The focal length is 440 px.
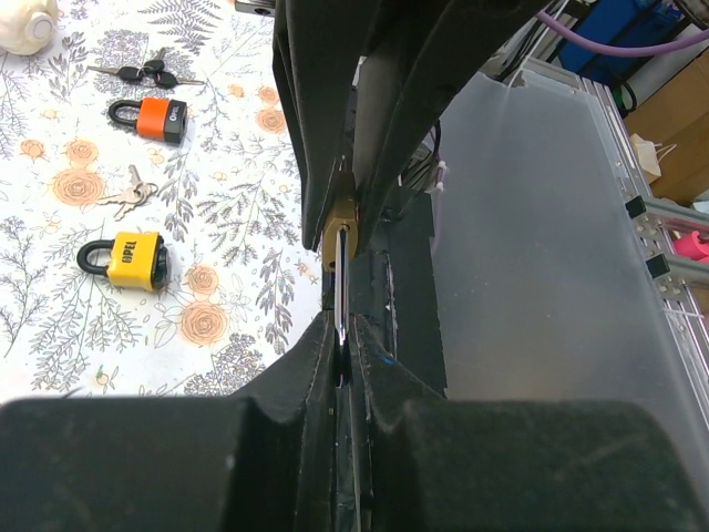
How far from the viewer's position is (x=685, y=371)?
22.85 inches

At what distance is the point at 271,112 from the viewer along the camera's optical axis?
51.7 cm

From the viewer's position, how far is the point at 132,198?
0.405 meters

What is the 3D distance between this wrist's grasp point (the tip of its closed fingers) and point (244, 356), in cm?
25.4

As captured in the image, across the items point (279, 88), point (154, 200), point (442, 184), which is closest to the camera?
point (279, 88)

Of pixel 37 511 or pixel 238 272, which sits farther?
pixel 238 272

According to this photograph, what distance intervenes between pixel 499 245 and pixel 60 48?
1.795 ft

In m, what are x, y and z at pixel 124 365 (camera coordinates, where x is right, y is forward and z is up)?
(-0.177, 0.344, -0.076)

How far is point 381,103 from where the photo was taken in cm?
13.7

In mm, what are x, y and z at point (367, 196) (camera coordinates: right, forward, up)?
(8, 154, 26)

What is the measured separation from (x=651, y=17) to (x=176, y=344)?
2651 millimetres

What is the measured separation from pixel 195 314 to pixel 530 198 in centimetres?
48.6

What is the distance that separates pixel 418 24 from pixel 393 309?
1.182ft

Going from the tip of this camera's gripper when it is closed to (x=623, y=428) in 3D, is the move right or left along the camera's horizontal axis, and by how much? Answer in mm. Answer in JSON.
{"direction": "right", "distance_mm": 22}

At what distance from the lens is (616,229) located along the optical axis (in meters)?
0.666

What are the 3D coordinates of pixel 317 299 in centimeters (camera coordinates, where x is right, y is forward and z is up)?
(-2.8, 42.9, -2.9)

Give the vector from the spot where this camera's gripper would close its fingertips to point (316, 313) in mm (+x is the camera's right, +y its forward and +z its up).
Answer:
(-27, 273, -24)

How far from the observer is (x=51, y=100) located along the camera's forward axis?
422 mm

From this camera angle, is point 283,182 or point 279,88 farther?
point 283,182

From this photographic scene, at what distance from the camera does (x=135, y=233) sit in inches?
14.61

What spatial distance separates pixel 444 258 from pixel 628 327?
0.939 feet

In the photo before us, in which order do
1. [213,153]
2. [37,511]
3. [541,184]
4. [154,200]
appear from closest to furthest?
1. [37,511]
2. [154,200]
3. [213,153]
4. [541,184]

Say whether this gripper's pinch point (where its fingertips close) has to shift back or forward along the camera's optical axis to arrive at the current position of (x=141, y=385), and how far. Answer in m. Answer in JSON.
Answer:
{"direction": "forward", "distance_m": 0.193}

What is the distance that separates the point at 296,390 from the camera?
8.2cm

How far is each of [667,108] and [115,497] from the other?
2.500 meters

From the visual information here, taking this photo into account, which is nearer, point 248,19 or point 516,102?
point 248,19

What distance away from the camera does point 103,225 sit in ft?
1.269
